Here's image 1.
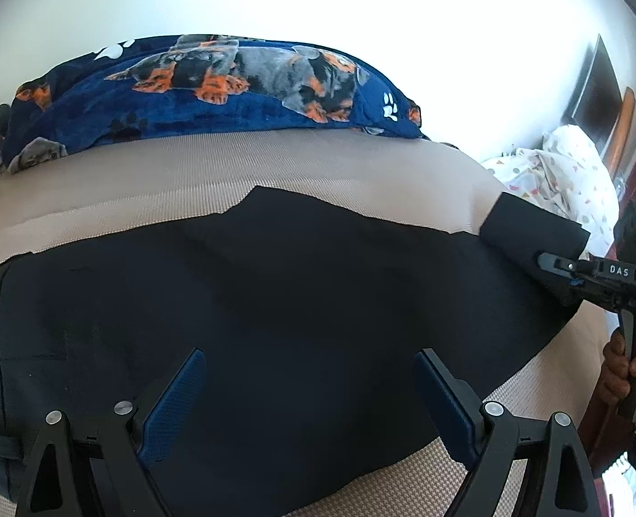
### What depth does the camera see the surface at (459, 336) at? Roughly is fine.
22 centimeters.

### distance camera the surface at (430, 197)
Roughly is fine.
41 centimeters.

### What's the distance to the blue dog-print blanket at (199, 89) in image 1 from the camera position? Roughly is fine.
36 centimeters.

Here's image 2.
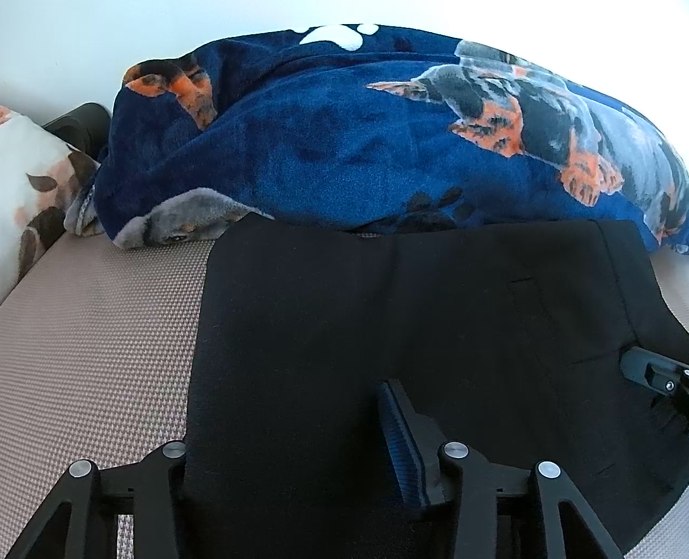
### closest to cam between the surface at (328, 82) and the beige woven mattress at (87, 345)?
The beige woven mattress at (87, 345).

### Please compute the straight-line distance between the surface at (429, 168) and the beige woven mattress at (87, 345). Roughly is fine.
25 centimeters.

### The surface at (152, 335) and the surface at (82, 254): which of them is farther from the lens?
The surface at (82, 254).

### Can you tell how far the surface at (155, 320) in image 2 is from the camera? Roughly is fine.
18 centimeters.

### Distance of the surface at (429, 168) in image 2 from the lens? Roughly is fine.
22 centimeters.

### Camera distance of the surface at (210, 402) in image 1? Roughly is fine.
14 centimeters.

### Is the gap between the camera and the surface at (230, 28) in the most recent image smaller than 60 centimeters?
Yes.

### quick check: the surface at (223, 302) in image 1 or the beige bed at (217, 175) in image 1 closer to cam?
The surface at (223, 302) in image 1.

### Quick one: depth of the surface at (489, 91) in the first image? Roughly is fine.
69 centimeters.

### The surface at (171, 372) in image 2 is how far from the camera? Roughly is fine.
15 centimeters.

